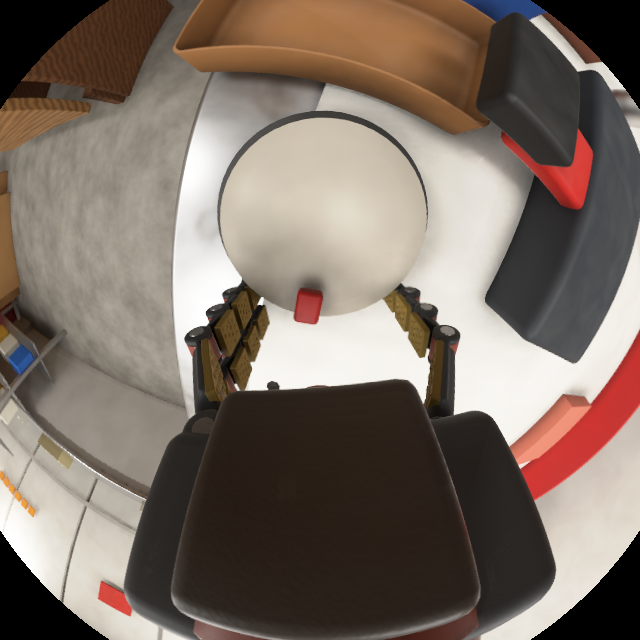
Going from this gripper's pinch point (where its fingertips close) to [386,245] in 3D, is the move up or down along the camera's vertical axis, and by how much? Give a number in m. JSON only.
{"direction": "up", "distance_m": 0.031}

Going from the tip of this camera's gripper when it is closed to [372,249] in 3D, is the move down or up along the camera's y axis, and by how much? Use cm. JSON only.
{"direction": "up", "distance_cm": 2.8}

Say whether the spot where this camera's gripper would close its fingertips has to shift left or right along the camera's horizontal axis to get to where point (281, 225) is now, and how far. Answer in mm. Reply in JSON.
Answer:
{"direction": "left", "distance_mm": 24}

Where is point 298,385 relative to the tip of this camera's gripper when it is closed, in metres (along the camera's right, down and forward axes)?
(-0.027, 0.089, 0.089)

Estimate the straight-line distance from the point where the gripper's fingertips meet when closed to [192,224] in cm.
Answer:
14.0

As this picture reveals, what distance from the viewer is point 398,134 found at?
127mm

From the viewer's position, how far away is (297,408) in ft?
0.099

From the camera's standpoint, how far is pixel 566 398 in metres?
0.309

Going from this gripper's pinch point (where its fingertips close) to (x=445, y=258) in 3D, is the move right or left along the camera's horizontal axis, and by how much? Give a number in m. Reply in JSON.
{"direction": "right", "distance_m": 0.109}

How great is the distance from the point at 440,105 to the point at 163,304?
1.596 meters

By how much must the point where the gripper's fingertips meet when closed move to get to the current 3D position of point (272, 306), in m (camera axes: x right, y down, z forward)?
(-0.045, 0.002, 0.036)

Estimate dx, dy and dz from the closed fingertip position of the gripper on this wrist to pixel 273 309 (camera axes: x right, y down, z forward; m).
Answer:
(-0.045, 0.004, 0.037)

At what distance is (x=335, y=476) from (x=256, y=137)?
19.1 centimetres

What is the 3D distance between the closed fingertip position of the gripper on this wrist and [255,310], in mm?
53

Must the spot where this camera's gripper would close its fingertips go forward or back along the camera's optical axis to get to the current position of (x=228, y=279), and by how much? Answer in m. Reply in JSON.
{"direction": "forward", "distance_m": 0.037}

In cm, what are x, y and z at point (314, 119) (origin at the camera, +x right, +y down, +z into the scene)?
(-0.3, -11.2, 9.5)

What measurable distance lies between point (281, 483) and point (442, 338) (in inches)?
3.95

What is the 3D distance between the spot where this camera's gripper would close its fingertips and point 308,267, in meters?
0.038

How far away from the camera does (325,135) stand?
0.318ft

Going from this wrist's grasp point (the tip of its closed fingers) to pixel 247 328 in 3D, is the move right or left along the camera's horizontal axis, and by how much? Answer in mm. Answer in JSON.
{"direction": "left", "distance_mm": 53}
